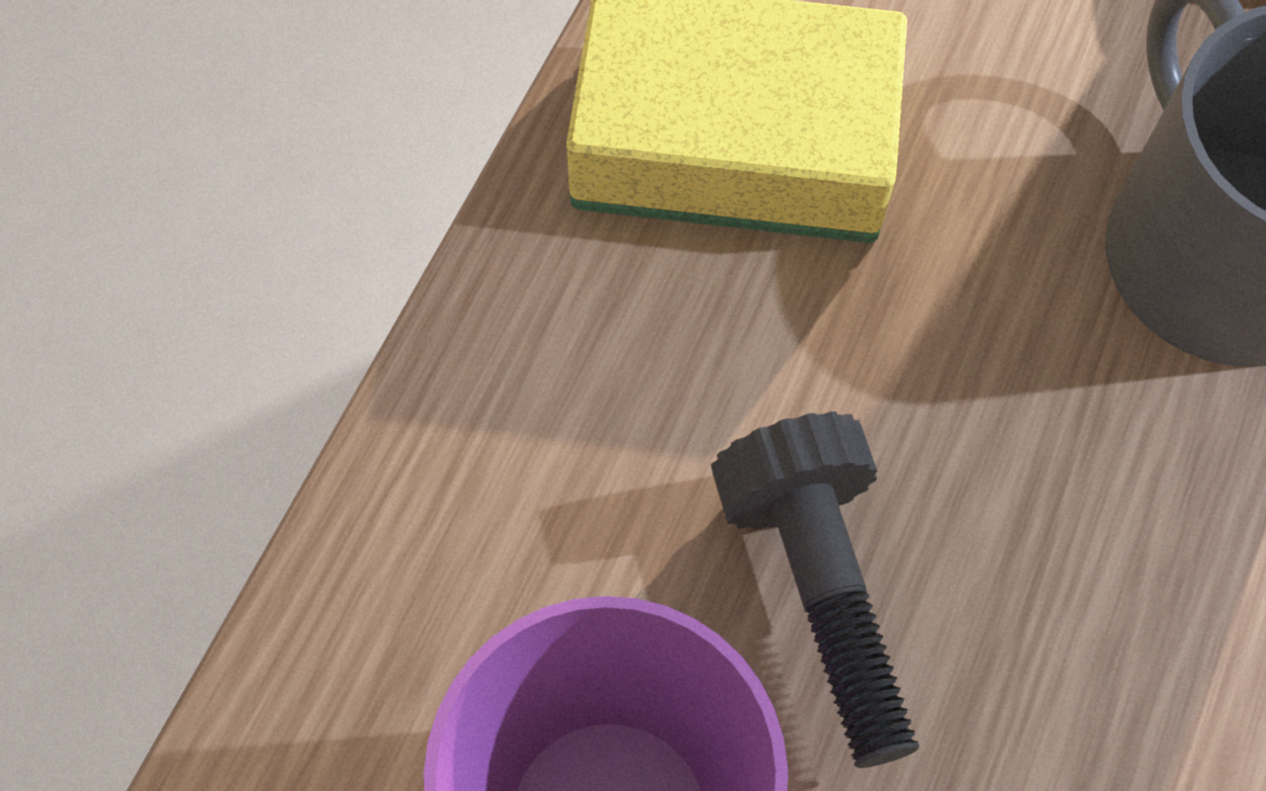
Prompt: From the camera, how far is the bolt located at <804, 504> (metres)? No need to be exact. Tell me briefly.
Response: Its depth is about 0.47 meters.

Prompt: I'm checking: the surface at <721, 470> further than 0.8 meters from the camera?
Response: No.

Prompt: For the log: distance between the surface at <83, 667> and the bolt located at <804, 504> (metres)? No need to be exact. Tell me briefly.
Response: About 1.06 meters.

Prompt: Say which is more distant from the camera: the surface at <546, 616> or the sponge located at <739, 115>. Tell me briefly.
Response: The sponge located at <739, 115> lies farther out.

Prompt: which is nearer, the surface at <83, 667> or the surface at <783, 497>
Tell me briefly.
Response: Looks like the surface at <783, 497>.

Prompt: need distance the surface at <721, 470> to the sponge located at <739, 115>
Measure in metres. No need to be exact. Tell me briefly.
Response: Just about 0.12 meters.

